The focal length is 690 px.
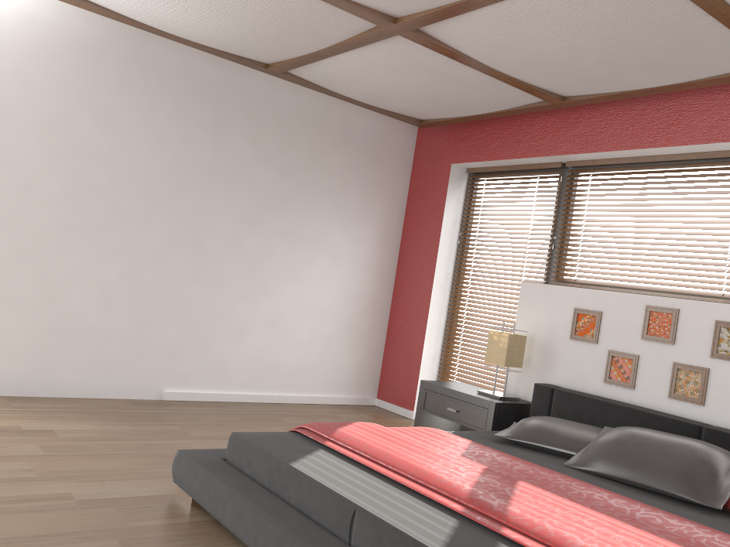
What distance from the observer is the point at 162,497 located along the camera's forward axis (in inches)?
113

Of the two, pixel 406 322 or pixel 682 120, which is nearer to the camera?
pixel 682 120

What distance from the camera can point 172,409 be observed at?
4567mm

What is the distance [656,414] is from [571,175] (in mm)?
1903

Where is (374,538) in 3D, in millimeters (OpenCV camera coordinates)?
(28, 800, 2065)

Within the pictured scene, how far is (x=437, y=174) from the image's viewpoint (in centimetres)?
571

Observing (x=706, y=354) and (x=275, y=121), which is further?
(x=275, y=121)

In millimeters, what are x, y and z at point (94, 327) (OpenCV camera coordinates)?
(-1772, 356, 4523)

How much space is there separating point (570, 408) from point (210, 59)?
335 centimetres

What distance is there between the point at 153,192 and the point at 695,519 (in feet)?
12.2

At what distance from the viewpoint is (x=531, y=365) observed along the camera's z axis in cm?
455

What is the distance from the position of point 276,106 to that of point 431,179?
56.5 inches

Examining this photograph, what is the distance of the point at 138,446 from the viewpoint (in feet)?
11.7

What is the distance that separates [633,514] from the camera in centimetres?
243

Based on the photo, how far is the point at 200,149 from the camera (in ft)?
15.9

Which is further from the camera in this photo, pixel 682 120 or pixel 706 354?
pixel 682 120

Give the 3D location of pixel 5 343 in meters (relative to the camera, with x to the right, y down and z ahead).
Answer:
(-2.20, 0.43, 4.22)

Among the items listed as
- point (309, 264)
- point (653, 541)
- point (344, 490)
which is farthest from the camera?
point (309, 264)

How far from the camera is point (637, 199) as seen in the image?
14.4 feet

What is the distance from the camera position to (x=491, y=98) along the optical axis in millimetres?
4520

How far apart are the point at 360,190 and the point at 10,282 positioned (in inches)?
106

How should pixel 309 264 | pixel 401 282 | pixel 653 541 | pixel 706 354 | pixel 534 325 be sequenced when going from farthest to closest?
pixel 401 282 > pixel 309 264 > pixel 534 325 > pixel 706 354 > pixel 653 541

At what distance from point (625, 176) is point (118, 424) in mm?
3555
